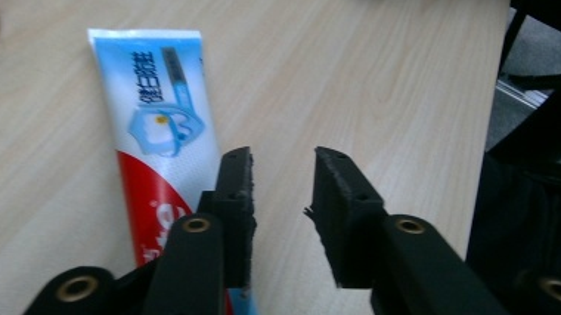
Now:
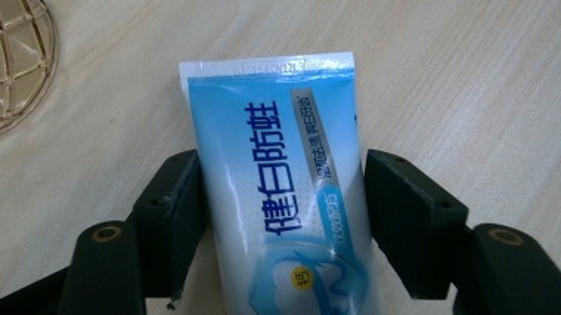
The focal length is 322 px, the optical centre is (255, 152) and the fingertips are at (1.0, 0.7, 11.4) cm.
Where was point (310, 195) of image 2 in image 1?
[169, 88]
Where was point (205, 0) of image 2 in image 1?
[108, 7]
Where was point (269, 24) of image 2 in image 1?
[150, 20]
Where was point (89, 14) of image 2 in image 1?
[23, 11]
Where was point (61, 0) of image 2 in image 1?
[2, 2]
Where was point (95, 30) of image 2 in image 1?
[28, 19]
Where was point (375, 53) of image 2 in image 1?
[216, 36]
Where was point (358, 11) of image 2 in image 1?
[205, 15]
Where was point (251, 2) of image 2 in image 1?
[138, 9]
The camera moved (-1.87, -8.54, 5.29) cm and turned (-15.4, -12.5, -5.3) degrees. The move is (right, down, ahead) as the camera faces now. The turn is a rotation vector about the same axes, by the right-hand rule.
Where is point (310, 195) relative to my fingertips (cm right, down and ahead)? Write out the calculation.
Match in image 1: (169, 88)
Lens distortion: small
With the camera's turn undone = (169, 88) rotated by (15.4, 12.5, 5.3) degrees = (248, -11)
Disparity in y = -11 - 195 = -206 px
Pixels from centre = -11 - 152 = -163 px
Depth = (focal length * move down - pixels from centre * move ahead) / disparity = (322 * (-8.54) - (-163) * 5.29) / (-206) = (-2749.88 - (-862.27)) / (-206) = -1887.61 / (-206) = 9.2 cm
Right of the camera = (x - centre x) * depth / focal length = (310 - 255) * 9.2 / 322 = 1.6 cm
Down from the camera = (y - centre y) * depth / focal length = (195 - 152) * 9.2 / 322 = 1.2 cm
Offset = (right, down, depth) - fingertips = (1.6, 1.2, 9.2) - (1.0, 0.7, 11.4) = (0.6, 0.5, -2.2) cm
Would the fingertips close on that exact spot? yes
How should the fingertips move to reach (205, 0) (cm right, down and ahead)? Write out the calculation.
Match in image 1: (108, 7)
Lens distortion: small
With the camera's turn undone = (108, 7) rotated by (15.4, 12.5, 5.3) degrees = (188, -110)
Disparity in y = -110 - 0 = -110 px
Pixels from centre = -110 - 152 = -262 px
Depth = (focal length * move down - pixels from centre * move ahead) / disparity = (322 * (-8.54) - (-262) * 5.29) / (-110) = (-2749.88 - (-1385.98)) / (-110) = -1363.9 / (-110) = 12.4 cm
Right of the camera = (x - centre x) * depth / focal length = (205 - 255) * 12.4 / 322 = -1.9 cm
Down from the camera = (y - centre y) * depth / focal length = (0 - 152) * 12.4 / 322 = -5.9 cm
Offset = (right, down, depth) - fingertips = (-1.9, -5.9, 12.4) - (1.0, 0.7, 11.4) = (-2.9, -6.6, 1.0) cm
Would the fingertips close on that exact spot? no
